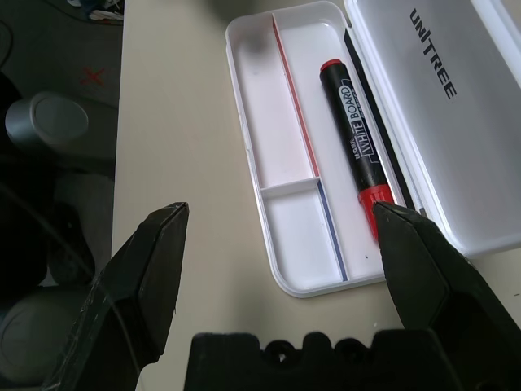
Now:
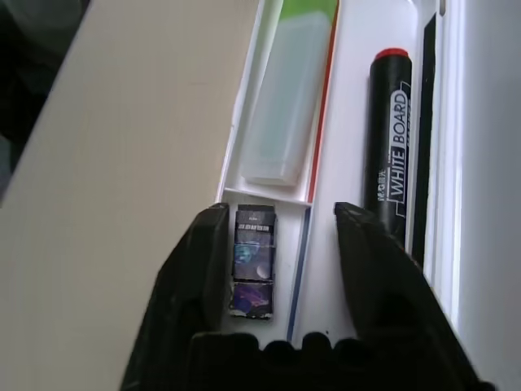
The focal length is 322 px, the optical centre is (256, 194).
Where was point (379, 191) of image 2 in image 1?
[355, 153]
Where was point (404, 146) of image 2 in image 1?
[359, 118]
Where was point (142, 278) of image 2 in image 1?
[229, 270]
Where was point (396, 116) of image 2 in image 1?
[346, 102]
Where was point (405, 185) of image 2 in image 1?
[371, 142]
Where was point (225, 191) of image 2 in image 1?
[261, 191]
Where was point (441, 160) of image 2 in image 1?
[388, 116]
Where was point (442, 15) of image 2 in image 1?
[350, 26]
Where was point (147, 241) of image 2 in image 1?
[222, 246]
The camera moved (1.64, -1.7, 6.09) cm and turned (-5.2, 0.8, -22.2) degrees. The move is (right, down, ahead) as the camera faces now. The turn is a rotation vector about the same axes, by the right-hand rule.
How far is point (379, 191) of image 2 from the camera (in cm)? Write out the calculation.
Match in image 1: (355, 153)
Lens distortion: small
With the camera's turn undone = (355, 153) rotated by (5.2, -0.8, 22.2) degrees = (365, 164)
Disparity in y = 164 - 191 = -27 px
Pixels from centre = 164 - 194 = -30 px
Depth = (focal length × move down - pixels from centre × move ahead) / disparity = (322 × (-1.7) - (-30) × 6.09) / (-27) = (-547.4 - (-182.7)) / (-27) = -364.7 / (-27) = 13.5 cm
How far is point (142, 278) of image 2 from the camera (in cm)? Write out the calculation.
Match in image 1: (229, 270)
Lens distortion: small
With the camera's turn undone = (229, 270) rotated by (5.2, -0.8, 22.2) degrees = (204, 224)
Disparity in x = 204 - 142 = 62 px
Pixels from centre = 204 - 256 = -52 px
Depth = (focal length × move right - pixels from centre × move ahead) / disparity = (322 × 1.64 - (-52) × 6.09) / 62 = (528.08 - (-316.68)) / 62 = 844.76 / 62 = 13.6 cm
